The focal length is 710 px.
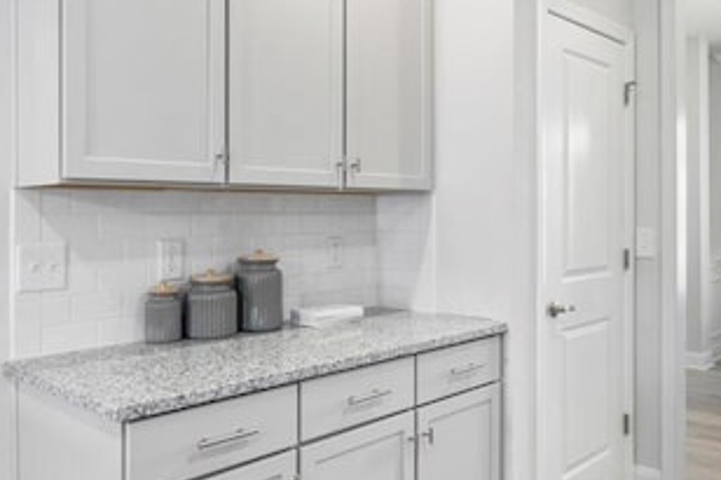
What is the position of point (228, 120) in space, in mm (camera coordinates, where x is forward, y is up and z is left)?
(2092, 355, 388)

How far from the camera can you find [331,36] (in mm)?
2376

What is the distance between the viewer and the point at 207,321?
2.25 m

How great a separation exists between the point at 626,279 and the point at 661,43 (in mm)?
1086

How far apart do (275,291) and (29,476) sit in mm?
897

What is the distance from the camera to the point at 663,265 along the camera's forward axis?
3.14 m

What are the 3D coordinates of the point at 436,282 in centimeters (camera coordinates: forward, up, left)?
(278, -16, -30)

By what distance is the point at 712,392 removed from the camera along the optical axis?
5100 mm

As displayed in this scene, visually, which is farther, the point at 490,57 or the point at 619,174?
the point at 619,174

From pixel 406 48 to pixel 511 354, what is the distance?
1.20 m

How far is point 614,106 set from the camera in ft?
10.1

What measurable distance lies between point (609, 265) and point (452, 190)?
34.4 inches

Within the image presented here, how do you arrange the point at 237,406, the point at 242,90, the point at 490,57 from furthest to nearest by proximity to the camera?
the point at 490,57
the point at 242,90
the point at 237,406

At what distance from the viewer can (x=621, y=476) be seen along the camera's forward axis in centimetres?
322

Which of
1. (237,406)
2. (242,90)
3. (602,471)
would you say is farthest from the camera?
(602,471)

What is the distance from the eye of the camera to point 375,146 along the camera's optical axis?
2540mm

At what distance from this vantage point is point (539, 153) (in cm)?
261

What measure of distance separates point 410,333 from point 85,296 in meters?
1.01

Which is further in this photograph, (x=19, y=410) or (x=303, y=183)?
(x=303, y=183)

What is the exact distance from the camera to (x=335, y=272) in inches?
112

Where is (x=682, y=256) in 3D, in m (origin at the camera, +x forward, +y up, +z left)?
(3.15, -0.07, -1.45)

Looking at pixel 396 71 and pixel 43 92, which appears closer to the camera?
pixel 43 92

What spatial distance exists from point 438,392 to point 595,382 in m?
1.04
